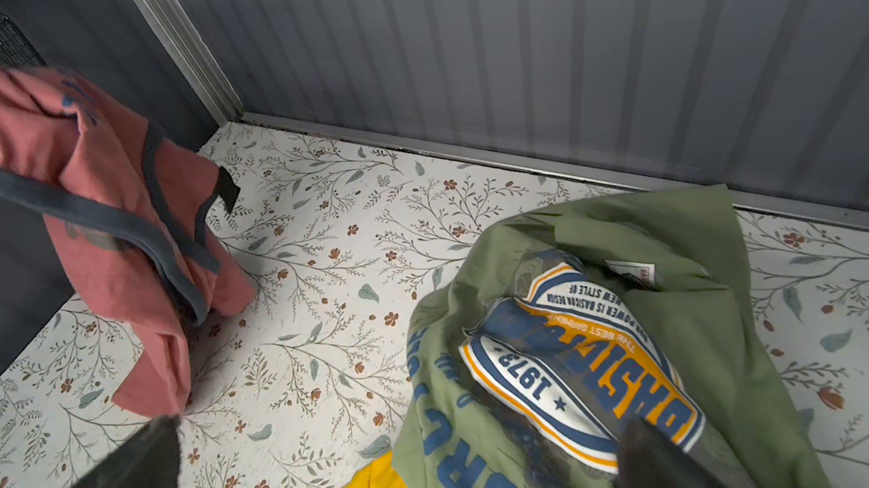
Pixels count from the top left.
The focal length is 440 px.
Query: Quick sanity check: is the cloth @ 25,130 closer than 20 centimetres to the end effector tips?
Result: no
